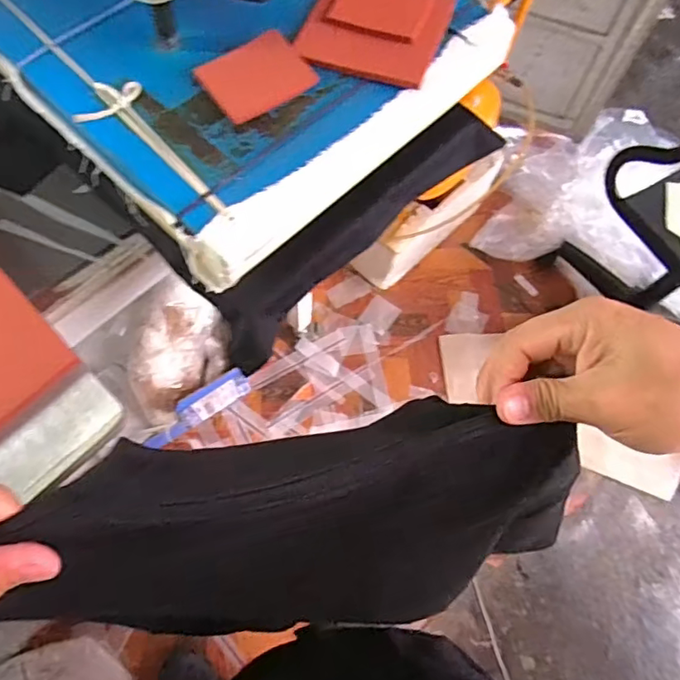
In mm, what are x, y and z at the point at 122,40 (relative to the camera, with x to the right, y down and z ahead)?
(-220, -302, 536)

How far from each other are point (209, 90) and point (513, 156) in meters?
1.478

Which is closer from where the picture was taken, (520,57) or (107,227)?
(107,227)

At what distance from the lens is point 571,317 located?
28.9 centimetres

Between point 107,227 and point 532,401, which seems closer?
point 532,401

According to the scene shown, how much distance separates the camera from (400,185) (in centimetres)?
64.7

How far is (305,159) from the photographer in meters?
0.485

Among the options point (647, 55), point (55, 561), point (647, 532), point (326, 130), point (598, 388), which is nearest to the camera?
point (55, 561)

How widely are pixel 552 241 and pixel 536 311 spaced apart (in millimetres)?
200

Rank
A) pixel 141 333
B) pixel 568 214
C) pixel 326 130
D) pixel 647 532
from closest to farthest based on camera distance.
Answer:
pixel 326 130, pixel 141 333, pixel 647 532, pixel 568 214

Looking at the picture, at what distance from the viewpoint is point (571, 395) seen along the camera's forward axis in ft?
0.934

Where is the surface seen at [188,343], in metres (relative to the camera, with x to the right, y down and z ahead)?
(-0.300, 0.006, 1.077)

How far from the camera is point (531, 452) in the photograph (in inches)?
13.39

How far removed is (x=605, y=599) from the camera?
4.249 ft

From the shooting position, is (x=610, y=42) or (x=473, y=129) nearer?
(x=473, y=129)

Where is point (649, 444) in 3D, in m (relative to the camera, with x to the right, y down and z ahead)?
(0.146, 0.049, 0.269)

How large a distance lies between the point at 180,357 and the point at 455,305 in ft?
2.706

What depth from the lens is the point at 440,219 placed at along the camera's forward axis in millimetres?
1440

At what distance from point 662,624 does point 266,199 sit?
1.360 meters

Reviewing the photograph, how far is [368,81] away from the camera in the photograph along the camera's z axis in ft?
1.726

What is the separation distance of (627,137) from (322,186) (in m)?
1.571

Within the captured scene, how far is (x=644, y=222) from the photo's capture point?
1.057 metres

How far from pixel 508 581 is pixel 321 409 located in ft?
1.901
